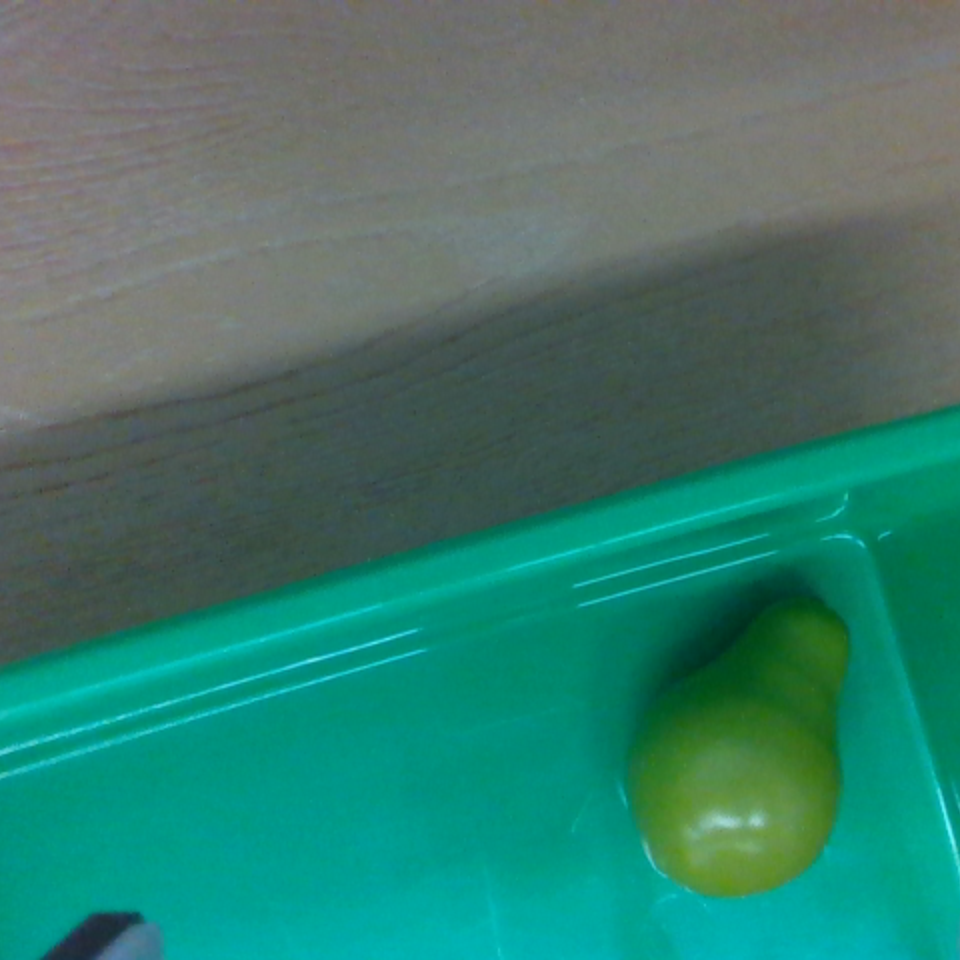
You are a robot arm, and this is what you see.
Question: Depth-wise, which is further back, the green tray or the yellow pear?
Answer: I think the green tray.

Question: What width must the gripper clear to close on the yellow pear? A rough figure will do.
Answer: Looks like 6 cm.

Question: Estimate the real-world distance between the green tray at pixel [363, 761] and the yellow pear at pixel [735, 769]. A rough figure will do.
Answer: 13 cm or so.

